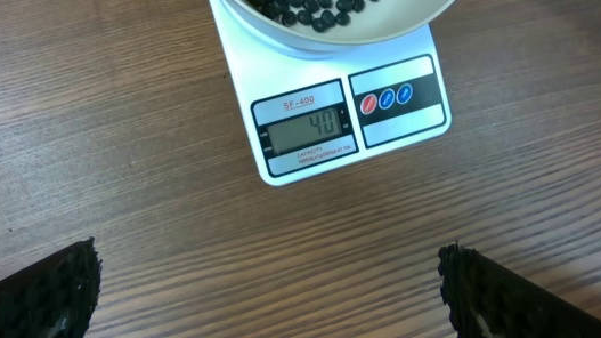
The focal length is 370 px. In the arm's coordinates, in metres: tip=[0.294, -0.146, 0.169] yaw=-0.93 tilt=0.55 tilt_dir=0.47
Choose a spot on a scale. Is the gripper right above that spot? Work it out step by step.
Scale: at (338, 107)
Where the gripper would land: (251, 199)
Offset right in the picture ≈ 0.060 m
Offset up in the picture ≈ 0.067 m
Picture right, in the arm's axes = (cos(yaw), sin(yaw)) = (cos(-0.93), sin(-0.93)) = (0.598, -0.802)
Picture up, in the arm's axes = (-sin(yaw), cos(yaw)) = (0.802, 0.598)
Move = offset right · picture right + offset up · picture up = 0.060 · (0.598, -0.802) + 0.067 · (0.802, 0.598) = (0.090, -0.008) m
New position = tip + move = (0.294, -0.146) + (0.090, -0.008) = (0.384, -0.154) m
Length of the move = √(0.090² + (-0.008)²) = 0.090 m
Lined up (within 0.02 m)? 0.090 ≥ 0.02, so no
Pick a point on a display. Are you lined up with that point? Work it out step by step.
Display: at (315, 127)
Where the gripper would land: (251, 199)
Offset right in the picture ≈ 0.043 m
Offset up in the picture ≈ 0.053 m
Picture right, in the arm's axes = (cos(yaw), sin(yaw)) = (cos(-0.93), sin(-0.93)) = (0.598, -0.802)
Picture up, in the arm's axes = (-sin(yaw), cos(yaw)) = (0.802, 0.598)
Move = offset right · picture right + offset up · picture up = 0.043 · (0.598, -0.802) + 0.053 · (0.802, 0.598) = (0.068, -0.003) m
New position = tip + move = (0.294, -0.146) + (0.068, -0.003) = (0.362, -0.149) m
Length of the move = √(0.068² + (-0.003)²) = 0.068 m
Lined up (within 0.02 m)? 0.068 ≥ 0.02, so no
